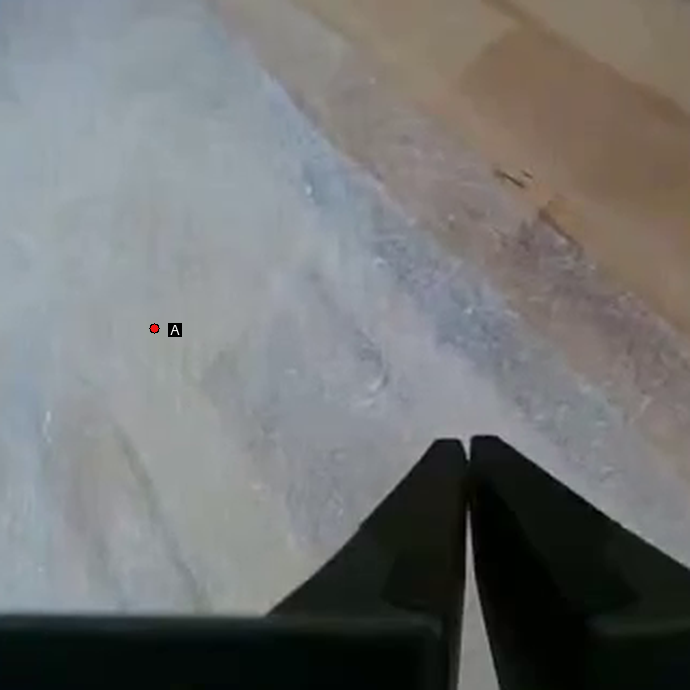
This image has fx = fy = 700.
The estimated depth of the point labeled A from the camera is 338 millimeters.
